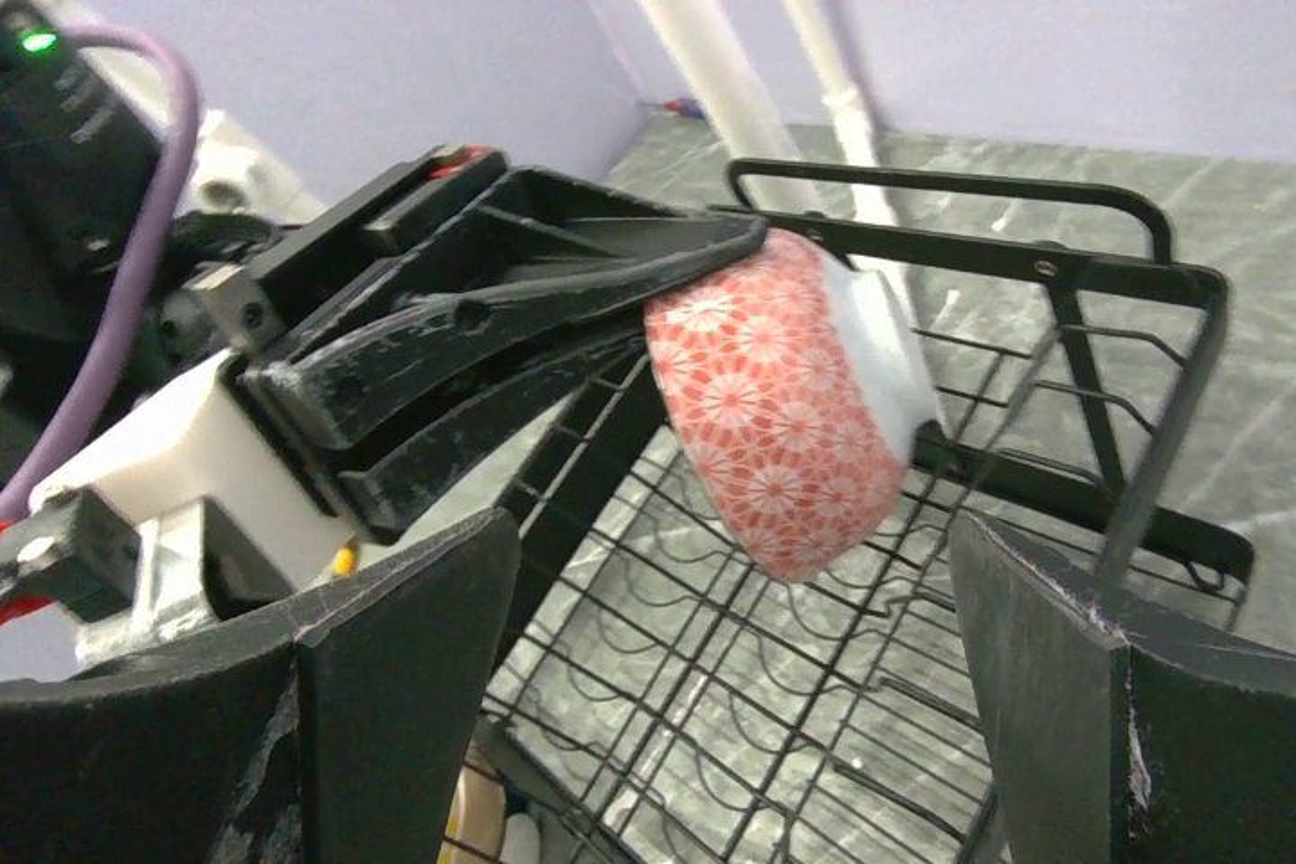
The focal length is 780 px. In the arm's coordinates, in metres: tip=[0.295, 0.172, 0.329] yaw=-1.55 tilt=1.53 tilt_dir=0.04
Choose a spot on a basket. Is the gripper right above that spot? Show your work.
Basket: at (729, 711)
Where the gripper would land: (1033, 831)
Offset right in the picture ≈ -0.165 m
Offset up in the picture ≈ 0.079 m
Picture right, in the arm's axes = (cos(yaw), sin(yaw)) = (cos(-1.55), sin(-1.55)) = (0.021, -1.000)
Picture up, in the arm's axes = (-sin(yaw), cos(yaw)) = (1.000, 0.021)
Move = offset right × picture right + offset up × picture up = -0.165 × (0.021, -1.000) + 0.079 × (1.000, 0.021) = (0.076, 0.167) m
Goal = tip + move = (0.295, 0.172) + (0.076, 0.167) = (0.371, 0.339) m
Distance to move = √(0.076² + 0.167²) = 0.183 m
Lined up (within 0.02 m)? 0.183 ≥ 0.02, so no
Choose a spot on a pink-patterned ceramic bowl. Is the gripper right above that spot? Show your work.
Pink-patterned ceramic bowl: at (783, 342)
Where the gripper would land: (1033, 831)
Offset right in the picture ≈ 0.005 m, ignoring height (the point only appears left of the landing spot because of the viewpoint)
Offset up in the picture ≈ 0.060 m
Picture right, in the arm's axes = (cos(yaw), sin(yaw)) = (cos(-1.55), sin(-1.55)) = (0.021, -1.000)
Picture up, in the arm's axes = (-sin(yaw), cos(yaw)) = (1.000, 0.021)
Move = offset right × picture right + offset up × picture up = 0.005 × (0.021, -1.000) + 0.060 × (1.000, 0.021) = (0.060, -0.004) m
Goal = tip + move = (0.295, 0.172) + (0.060, -0.004) = (0.355, 0.168) m
Distance to move = √(0.060² + (-0.004)²) = 0.060 m
Lined up (within 0.02 m)? 0.060 ≥ 0.02, so no
